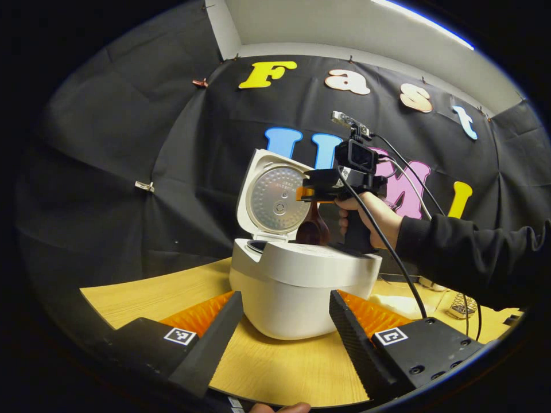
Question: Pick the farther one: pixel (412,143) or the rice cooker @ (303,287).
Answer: Pixel (412,143) sits farther back.

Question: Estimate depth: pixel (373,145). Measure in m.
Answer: 0.655 m from the camera.

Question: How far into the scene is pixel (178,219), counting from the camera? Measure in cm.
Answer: It's 75.0 cm away.

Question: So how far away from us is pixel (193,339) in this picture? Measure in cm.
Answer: Somewhere near 6.2 cm.

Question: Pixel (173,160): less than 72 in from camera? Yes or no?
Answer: Yes

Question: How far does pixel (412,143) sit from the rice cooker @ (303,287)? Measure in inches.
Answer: That's roughly 33.0 in.

